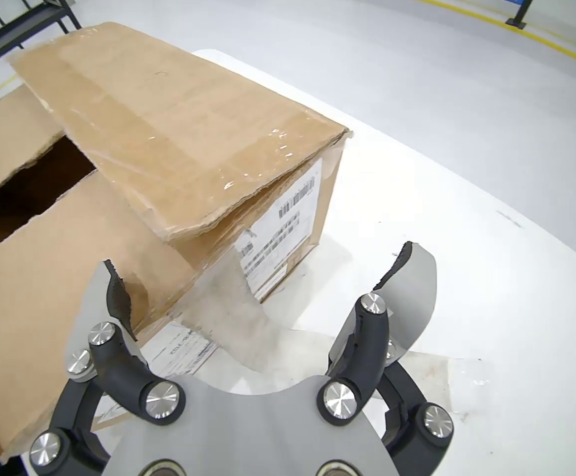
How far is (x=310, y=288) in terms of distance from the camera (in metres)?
0.267

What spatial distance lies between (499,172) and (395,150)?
3.724 feet

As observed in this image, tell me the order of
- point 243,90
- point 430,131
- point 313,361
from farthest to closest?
point 430,131, point 313,361, point 243,90

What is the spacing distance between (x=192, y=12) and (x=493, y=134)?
2.552m

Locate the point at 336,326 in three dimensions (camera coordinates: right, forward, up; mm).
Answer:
(47, 250, -92)

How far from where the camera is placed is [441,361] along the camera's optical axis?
0.761 ft

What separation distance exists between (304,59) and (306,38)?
27.5 cm

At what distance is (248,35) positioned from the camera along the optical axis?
171.7 cm

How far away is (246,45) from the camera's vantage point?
1.656 meters

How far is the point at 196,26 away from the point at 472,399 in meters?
2.696

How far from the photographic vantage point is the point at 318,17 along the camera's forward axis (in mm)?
1780

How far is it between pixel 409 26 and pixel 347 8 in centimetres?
53.4

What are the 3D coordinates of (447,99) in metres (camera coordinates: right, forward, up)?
(0.878, 1.323, 0.764)

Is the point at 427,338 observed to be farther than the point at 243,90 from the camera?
Yes

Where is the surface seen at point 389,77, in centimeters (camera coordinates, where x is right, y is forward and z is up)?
(59.9, 142.2, 95.6)

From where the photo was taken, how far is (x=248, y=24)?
5.884ft

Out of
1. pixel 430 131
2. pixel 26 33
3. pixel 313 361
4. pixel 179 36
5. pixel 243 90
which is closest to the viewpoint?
pixel 243 90

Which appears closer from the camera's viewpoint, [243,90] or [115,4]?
[243,90]

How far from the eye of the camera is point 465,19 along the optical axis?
67.05 inches

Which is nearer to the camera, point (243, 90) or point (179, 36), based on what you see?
point (243, 90)

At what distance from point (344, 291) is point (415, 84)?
5.297 feet

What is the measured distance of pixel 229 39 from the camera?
1.717 m

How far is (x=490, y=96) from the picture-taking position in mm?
1325
